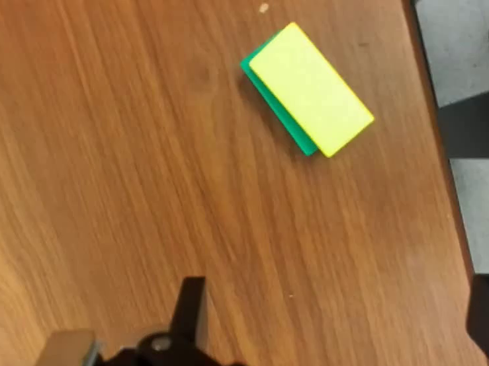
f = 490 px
the yellow block width (m): 0.028
physical length of the yellow block (m): 0.060
